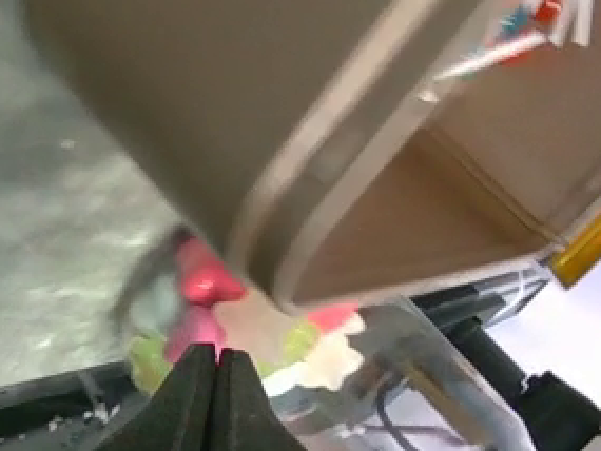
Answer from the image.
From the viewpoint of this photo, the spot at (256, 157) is 3.7 in away.
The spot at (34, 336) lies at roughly 8.0 in from the camera.
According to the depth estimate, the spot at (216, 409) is 4.3 in from the camera.
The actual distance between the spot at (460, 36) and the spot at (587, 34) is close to 7.1 in.
